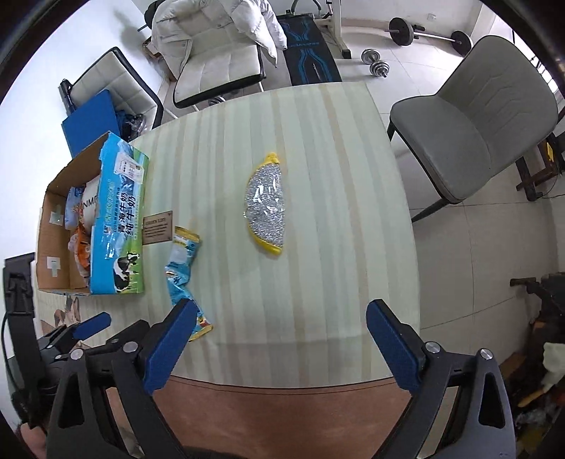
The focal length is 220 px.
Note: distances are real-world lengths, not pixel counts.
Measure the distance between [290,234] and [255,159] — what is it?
0.123m

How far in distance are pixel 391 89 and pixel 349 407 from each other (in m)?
1.552

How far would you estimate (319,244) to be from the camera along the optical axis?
26.8 cm

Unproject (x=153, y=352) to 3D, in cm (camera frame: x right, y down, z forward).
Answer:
(-4.8, 4.2, 6.4)

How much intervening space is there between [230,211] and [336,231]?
145mm

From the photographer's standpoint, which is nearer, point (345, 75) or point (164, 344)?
point (164, 344)

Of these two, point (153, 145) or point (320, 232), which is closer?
point (320, 232)

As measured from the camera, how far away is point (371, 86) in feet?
3.381

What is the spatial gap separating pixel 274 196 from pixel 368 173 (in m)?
0.132

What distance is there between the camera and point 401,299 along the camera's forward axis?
240 millimetres

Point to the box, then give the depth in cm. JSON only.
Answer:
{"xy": [120, 226], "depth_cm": 26.1}

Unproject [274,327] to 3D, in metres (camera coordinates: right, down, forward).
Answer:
(-0.009, 0.113, 0.265)

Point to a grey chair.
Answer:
[477, 134]

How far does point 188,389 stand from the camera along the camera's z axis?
0.894 feet

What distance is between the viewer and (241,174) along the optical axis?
0.299 m

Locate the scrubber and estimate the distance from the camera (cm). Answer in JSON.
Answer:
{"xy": [267, 205], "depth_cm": 25.0}

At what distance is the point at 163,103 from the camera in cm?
131.6

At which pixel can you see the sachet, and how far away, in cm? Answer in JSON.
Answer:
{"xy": [184, 261], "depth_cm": 28.1}

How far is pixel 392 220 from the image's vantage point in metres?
0.254

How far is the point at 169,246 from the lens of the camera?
12.06 inches

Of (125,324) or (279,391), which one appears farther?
(125,324)
